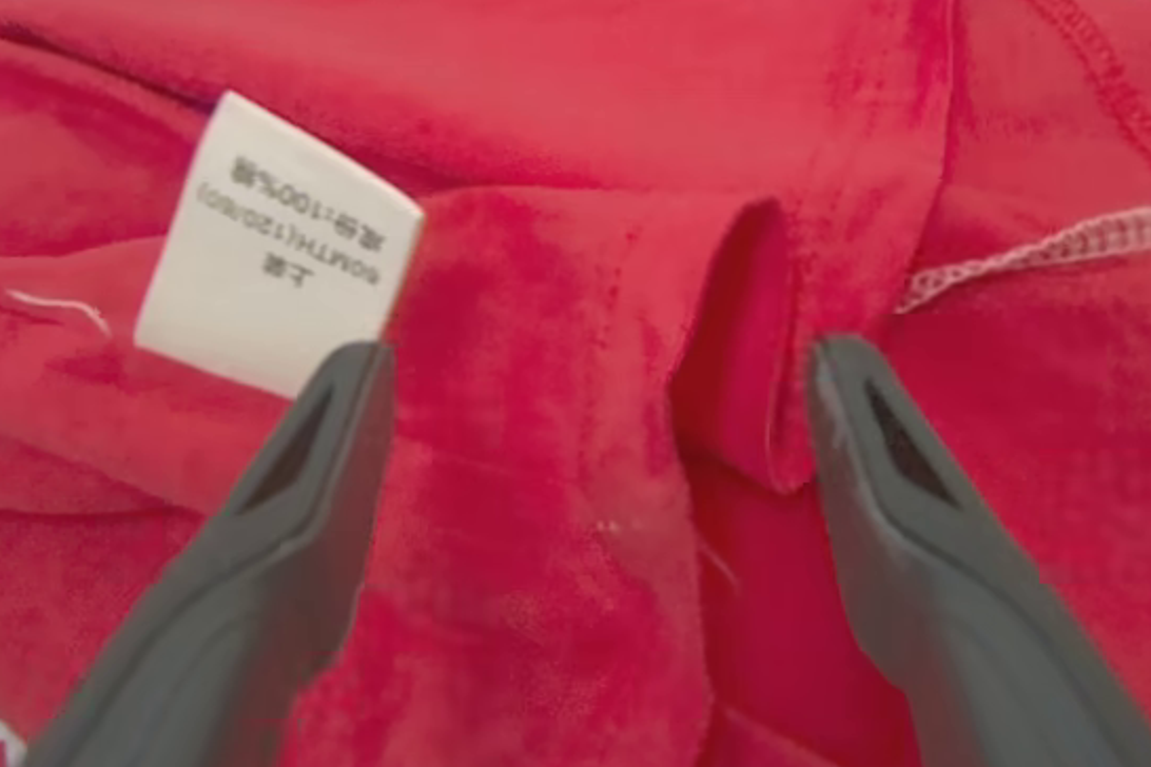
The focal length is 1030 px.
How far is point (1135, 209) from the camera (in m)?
0.148
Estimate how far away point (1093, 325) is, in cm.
13.0
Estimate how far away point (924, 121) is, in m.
0.163
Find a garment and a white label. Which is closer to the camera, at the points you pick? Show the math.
Garment: pixel (778, 102), depth ≈ 16.8 cm
White label: pixel (291, 234), depth ≈ 11.3 cm
Depths: 11.3 < 16.8
Closer: white label
